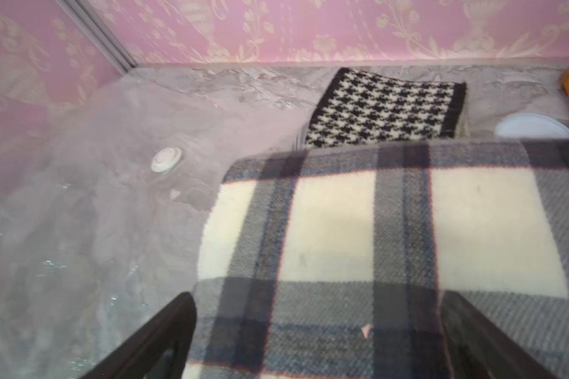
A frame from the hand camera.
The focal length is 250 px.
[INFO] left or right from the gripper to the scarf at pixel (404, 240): Right
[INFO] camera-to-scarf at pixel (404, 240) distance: 191mm
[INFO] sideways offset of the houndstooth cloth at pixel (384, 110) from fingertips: 104mm to the right
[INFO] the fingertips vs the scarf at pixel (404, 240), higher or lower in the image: Lower
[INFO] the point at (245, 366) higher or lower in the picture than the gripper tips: Lower
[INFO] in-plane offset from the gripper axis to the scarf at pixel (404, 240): 66mm to the right; 45mm down
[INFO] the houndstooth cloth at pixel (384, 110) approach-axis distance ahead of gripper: 321mm
